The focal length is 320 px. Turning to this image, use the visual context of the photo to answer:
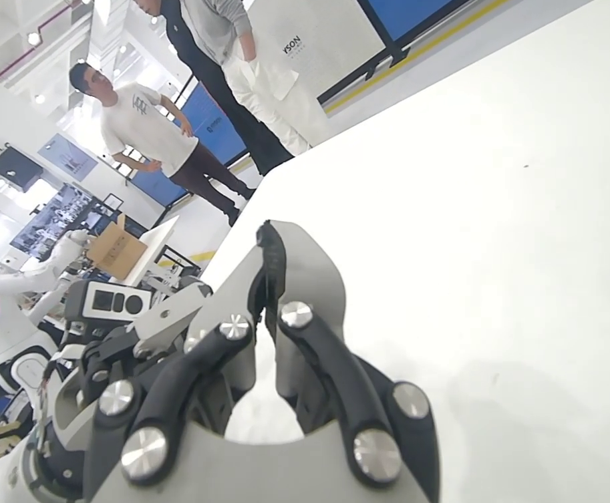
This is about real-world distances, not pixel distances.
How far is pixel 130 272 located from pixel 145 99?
1.190 m

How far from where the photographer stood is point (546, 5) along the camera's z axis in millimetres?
1463

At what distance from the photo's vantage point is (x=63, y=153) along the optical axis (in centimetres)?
384.8

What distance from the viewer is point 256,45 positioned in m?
1.399

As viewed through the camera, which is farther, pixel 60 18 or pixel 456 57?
pixel 60 18

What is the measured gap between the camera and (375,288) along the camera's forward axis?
29.8 centimetres

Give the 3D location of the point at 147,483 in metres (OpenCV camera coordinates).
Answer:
(-0.028, 0.042, 0.052)

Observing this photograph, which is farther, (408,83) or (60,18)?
(60,18)

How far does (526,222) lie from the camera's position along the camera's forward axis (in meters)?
0.241

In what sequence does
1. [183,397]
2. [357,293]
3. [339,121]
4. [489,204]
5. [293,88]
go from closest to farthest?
[183,397]
[489,204]
[357,293]
[293,88]
[339,121]

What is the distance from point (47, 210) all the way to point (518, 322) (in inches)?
189.64

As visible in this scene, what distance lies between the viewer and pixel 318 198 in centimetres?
49.0

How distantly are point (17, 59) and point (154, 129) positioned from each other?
13.195ft

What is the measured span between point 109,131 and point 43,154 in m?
2.904

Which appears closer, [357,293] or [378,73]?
[357,293]

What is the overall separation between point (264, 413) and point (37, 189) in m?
5.266

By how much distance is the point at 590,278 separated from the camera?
0.195m

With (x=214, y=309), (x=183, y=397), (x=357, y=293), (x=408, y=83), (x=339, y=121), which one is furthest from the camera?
(x=339, y=121)

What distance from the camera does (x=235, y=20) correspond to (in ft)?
4.191

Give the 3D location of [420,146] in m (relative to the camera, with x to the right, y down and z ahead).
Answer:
(0.141, -0.130, 0.388)

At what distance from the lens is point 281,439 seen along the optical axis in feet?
0.855

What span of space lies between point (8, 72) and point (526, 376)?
6023mm

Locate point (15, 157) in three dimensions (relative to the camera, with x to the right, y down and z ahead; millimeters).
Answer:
(-3810, -1241, 3537)
